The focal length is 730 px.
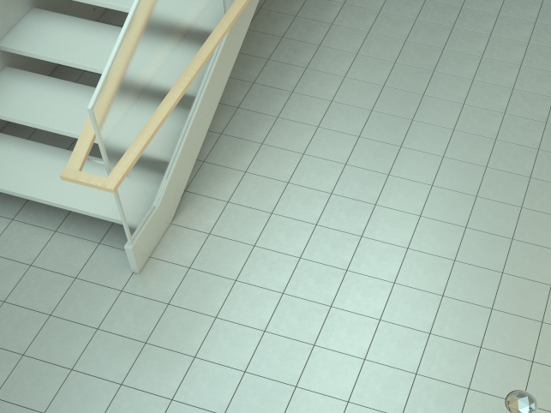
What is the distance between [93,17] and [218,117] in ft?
5.34

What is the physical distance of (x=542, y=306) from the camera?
14.9ft

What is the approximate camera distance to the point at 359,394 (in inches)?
162

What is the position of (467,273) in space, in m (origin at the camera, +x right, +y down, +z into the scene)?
(1.25, 0.41, 4.78)

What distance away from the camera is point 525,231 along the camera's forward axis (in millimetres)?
5040

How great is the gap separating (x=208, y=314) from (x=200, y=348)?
0.88ft

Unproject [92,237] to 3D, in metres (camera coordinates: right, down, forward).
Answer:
(-1.21, 0.22, 5.14)

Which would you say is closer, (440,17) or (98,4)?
(98,4)

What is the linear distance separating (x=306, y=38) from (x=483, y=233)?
99.3 inches

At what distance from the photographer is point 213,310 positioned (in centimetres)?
464

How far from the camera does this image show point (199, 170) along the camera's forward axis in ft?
18.4

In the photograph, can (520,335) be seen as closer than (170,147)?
Yes

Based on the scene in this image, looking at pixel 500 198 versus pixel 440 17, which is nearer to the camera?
pixel 500 198

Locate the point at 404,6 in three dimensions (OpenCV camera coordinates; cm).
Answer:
(113, -164, 706)

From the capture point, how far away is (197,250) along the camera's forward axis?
16.5ft

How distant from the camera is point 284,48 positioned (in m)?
6.65

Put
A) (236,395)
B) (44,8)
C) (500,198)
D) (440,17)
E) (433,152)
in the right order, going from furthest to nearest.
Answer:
(440,17)
(44,8)
(433,152)
(500,198)
(236,395)

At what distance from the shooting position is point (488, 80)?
6.28 meters

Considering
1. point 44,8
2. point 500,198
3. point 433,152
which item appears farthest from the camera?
point 44,8

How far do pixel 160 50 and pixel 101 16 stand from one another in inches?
97.9

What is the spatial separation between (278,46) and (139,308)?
9.40ft

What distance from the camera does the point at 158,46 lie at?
4.72 metres

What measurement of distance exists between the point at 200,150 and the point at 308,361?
2.05 m
